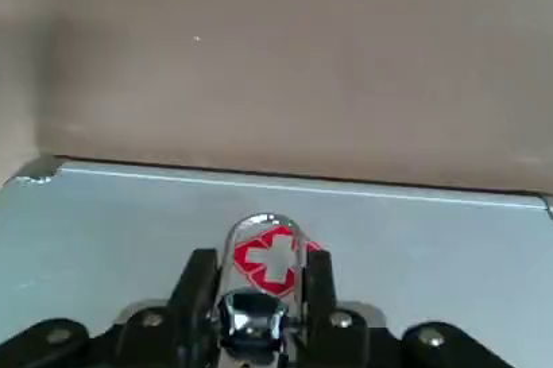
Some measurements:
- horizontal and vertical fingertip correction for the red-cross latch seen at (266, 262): right: 0.0 cm, then up: 0.2 cm
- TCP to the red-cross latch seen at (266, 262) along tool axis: 0.7 cm
